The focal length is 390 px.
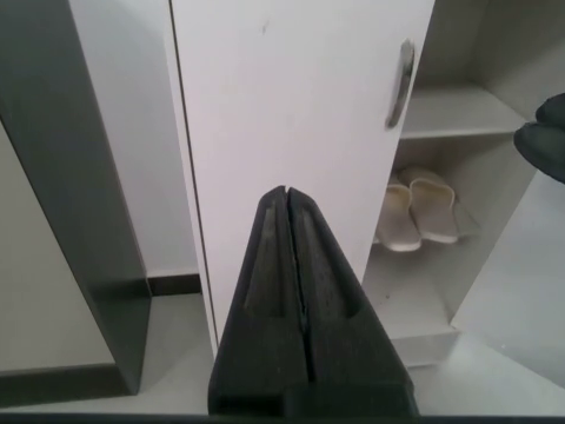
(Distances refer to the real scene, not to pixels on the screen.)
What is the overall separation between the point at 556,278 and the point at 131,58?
71.1 centimetres

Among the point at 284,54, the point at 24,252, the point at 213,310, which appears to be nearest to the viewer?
the point at 284,54

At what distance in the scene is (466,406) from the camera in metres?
0.762

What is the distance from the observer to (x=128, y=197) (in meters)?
0.739

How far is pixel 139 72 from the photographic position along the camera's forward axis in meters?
0.596

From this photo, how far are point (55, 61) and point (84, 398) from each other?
0.614 metres

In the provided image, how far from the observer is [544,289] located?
0.596 metres

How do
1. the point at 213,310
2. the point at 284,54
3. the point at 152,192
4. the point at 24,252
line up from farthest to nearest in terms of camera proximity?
the point at 152,192
the point at 213,310
the point at 24,252
the point at 284,54

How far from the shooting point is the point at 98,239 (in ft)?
1.915

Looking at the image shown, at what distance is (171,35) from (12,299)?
0.434m

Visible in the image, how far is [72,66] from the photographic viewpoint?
1.703ft

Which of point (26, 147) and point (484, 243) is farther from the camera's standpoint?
point (484, 243)

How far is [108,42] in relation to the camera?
0.562 meters

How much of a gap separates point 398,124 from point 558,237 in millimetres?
311

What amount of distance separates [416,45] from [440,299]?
1.827ft

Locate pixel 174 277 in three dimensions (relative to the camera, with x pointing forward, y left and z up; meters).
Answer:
(0.889, 0.256, -0.155)

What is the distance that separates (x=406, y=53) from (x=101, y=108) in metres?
0.489

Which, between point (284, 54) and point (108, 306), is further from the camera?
point (108, 306)

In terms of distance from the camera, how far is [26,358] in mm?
601

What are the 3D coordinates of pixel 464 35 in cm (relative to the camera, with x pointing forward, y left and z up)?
(63.1, -28.6, 27.9)

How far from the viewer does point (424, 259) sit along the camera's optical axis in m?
0.850

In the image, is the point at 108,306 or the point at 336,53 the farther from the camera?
the point at 108,306

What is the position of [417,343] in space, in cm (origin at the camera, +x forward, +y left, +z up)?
(75.5, -25.8, -25.4)
